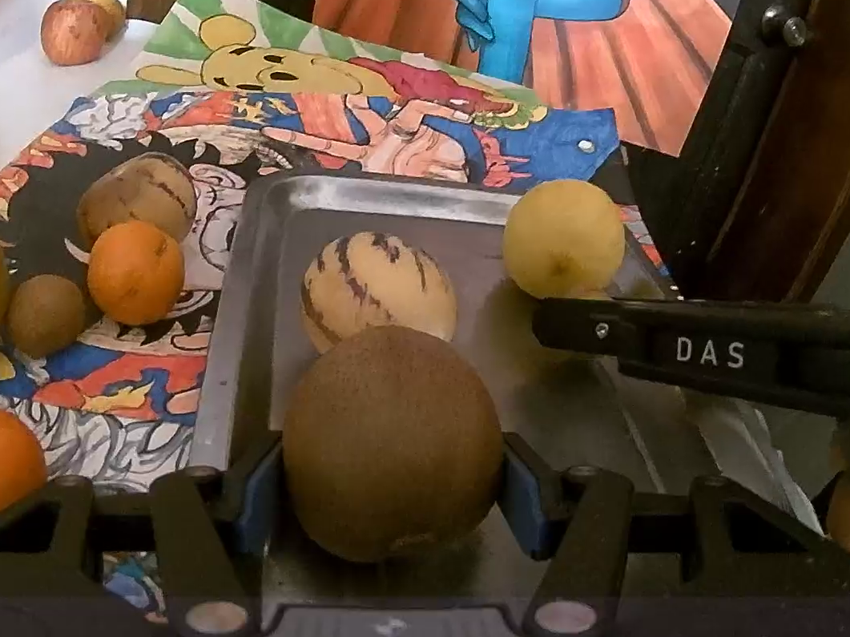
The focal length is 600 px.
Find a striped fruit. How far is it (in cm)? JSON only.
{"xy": [366, 281], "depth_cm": 17.9}
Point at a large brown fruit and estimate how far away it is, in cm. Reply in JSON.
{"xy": [392, 433], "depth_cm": 12.2}
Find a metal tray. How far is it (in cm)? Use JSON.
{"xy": [575, 408], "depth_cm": 21.4}
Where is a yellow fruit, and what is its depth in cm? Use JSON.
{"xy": [566, 234], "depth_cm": 23.6}
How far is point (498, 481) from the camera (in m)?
0.128
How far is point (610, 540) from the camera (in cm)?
7.5
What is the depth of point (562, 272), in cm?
23.6
